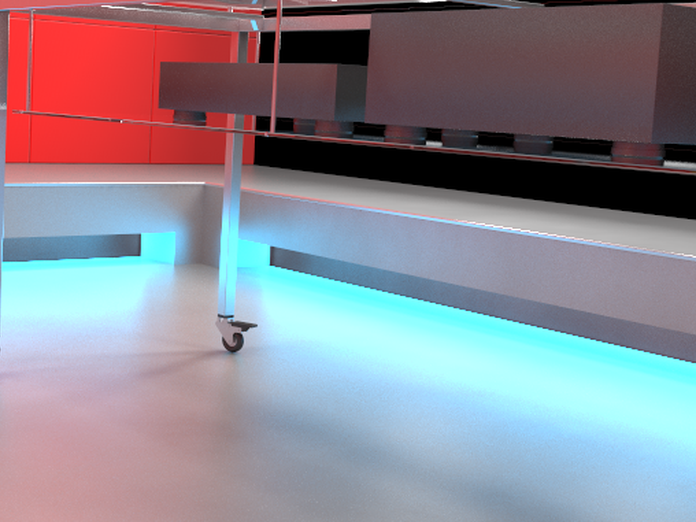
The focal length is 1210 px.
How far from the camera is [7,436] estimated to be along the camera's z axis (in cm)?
178

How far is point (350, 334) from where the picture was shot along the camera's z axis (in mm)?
2759

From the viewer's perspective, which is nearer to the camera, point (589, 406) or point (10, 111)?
point (589, 406)

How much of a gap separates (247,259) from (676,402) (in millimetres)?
1688

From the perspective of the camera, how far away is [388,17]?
5.09 ft

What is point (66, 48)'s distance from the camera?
4199 mm

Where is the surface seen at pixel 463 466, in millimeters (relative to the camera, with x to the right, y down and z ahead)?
(167, 301, 1820)

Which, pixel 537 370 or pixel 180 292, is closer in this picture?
pixel 537 370

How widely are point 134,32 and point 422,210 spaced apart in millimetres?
1681

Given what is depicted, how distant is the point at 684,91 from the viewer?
1.30m

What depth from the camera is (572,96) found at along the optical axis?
1348 millimetres

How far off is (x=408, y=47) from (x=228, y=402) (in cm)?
80

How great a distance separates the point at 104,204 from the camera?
11.4 feet

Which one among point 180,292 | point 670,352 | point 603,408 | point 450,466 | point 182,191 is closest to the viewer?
point 450,466

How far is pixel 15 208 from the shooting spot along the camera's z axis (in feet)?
10.8

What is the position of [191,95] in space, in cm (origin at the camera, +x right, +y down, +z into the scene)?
(-25, -26, 188)

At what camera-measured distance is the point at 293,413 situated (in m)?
2.04

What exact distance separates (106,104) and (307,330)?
6.21 ft

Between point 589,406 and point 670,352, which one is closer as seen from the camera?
point 589,406

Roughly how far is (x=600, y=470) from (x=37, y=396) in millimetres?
913

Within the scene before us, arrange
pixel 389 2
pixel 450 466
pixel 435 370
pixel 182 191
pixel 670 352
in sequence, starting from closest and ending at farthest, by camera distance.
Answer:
pixel 450 466
pixel 389 2
pixel 435 370
pixel 670 352
pixel 182 191

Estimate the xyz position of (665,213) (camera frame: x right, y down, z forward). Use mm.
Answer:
(866, -134, 3457)

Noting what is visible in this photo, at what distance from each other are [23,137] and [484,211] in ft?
5.73
